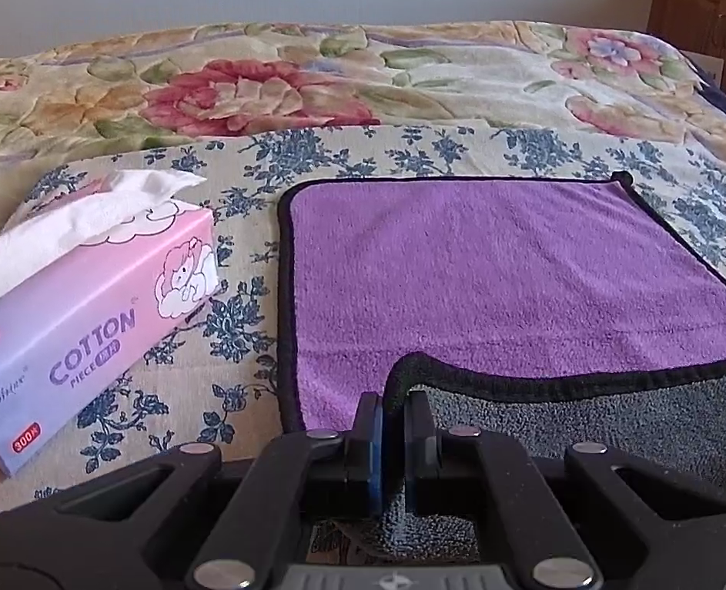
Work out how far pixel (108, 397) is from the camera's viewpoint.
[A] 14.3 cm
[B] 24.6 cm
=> [B]
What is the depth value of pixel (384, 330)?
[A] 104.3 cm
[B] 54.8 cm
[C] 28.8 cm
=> [C]
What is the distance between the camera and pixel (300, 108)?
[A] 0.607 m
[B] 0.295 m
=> [A]
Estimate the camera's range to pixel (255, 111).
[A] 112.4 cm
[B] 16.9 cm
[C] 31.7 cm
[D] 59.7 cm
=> [D]
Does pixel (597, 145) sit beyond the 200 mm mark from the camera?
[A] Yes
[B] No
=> [A]
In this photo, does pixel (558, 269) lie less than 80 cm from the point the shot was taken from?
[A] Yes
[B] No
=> [A]
